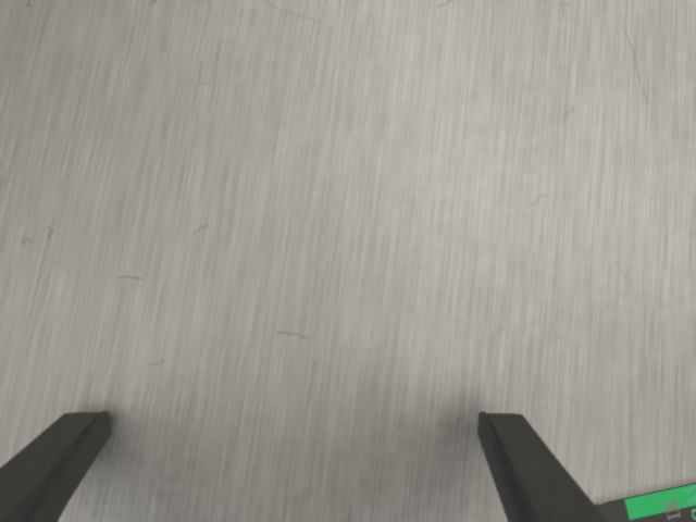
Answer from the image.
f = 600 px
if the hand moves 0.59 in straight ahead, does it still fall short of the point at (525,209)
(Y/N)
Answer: Y
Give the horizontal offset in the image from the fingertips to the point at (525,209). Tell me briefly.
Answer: About 2.0 in to the right.
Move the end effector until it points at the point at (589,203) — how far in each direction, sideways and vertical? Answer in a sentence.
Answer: That's 2.6 in to the right and 1.4 in up.
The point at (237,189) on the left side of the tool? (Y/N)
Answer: Y
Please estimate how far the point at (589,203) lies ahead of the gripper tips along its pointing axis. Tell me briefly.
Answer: About 1.2 in along the axis.
